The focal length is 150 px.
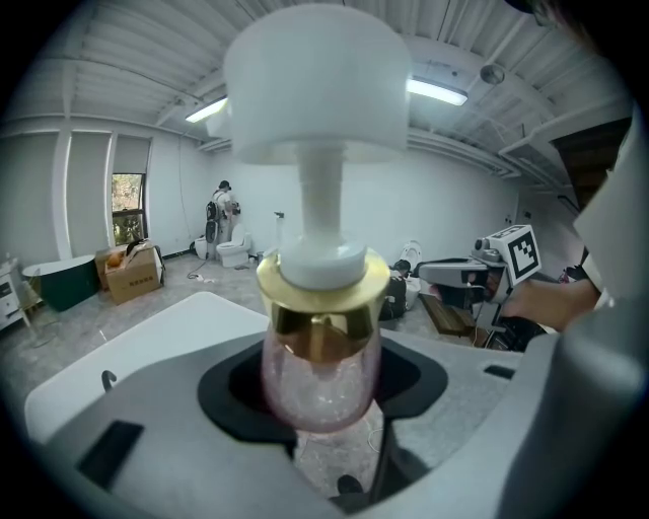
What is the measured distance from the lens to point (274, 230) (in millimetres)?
3160

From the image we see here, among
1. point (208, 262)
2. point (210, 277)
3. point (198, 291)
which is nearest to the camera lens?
point (198, 291)

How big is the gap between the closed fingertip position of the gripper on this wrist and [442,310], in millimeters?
2893

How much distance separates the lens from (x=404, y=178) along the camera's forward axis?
2.283m

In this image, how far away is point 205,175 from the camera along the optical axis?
3.151m

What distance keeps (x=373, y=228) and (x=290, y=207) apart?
1651 millimetres

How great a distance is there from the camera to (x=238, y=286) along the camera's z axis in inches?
89.08

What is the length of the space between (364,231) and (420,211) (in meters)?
1.045

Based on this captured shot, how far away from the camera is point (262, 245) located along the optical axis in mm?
3330

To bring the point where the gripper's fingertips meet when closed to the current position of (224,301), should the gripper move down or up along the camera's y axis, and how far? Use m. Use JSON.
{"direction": "down", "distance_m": 0.294}

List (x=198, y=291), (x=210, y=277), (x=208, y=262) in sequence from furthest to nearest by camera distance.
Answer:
1. (x=208, y=262)
2. (x=210, y=277)
3. (x=198, y=291)

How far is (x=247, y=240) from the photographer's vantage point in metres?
3.177

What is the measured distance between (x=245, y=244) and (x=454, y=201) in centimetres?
417.8

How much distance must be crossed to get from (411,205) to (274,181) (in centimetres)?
265.8

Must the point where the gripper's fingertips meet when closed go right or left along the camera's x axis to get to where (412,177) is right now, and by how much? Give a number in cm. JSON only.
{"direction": "right", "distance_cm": 148.6}

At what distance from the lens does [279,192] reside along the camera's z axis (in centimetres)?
292.6

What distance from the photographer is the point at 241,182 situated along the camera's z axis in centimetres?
311.2

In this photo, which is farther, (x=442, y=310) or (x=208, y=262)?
(x=208, y=262)

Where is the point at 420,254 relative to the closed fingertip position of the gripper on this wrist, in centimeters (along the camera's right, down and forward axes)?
(166.1, -5.7, 230.3)

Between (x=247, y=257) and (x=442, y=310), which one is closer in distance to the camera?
(x=442, y=310)

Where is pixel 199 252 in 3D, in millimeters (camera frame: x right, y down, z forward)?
(-2816, -51, 2897)

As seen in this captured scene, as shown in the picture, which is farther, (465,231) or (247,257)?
(247,257)

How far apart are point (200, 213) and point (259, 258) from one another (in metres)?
2.184

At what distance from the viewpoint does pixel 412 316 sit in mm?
2093

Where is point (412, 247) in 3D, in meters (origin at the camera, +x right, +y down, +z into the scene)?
(1.525, -0.128, 2.448)

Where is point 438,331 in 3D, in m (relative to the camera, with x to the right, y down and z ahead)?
(1.605, 1.083, 1.728)

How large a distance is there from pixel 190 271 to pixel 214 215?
1.221m
